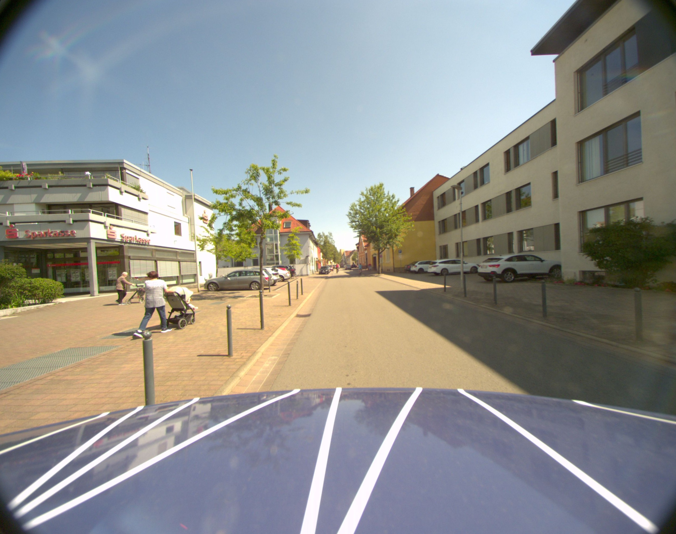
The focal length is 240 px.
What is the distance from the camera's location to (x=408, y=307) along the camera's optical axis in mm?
8672

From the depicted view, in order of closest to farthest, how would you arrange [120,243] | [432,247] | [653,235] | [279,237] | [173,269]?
[653,235] → [120,243] → [173,269] → [432,247] → [279,237]

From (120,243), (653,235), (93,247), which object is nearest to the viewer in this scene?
(653,235)

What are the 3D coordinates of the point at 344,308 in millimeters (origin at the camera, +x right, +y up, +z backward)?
(205, -1504, -9216)

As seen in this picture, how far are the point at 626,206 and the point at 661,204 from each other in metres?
1.19

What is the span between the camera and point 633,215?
31.2ft

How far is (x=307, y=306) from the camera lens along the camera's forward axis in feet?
33.9

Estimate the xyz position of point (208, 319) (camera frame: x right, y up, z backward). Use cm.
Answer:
(-438, -167, -792)

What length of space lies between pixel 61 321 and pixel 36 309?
188 inches

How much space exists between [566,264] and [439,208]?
21.3 metres

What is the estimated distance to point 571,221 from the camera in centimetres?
1153

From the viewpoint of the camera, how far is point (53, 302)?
11.7m

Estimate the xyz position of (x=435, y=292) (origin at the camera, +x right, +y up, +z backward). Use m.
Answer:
(4.95, -1.16, -12.17)

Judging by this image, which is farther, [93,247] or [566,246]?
[93,247]

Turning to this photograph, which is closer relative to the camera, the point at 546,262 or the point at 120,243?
the point at 546,262

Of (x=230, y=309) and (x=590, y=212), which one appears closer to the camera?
(x=230, y=309)

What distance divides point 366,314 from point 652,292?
950 cm

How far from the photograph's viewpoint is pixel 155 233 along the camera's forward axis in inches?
750

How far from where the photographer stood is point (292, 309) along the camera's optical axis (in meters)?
9.59

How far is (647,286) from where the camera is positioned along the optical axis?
8.81m

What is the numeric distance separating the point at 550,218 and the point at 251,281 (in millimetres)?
20155

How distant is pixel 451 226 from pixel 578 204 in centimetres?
1753

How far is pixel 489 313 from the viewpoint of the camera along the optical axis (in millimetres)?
7239
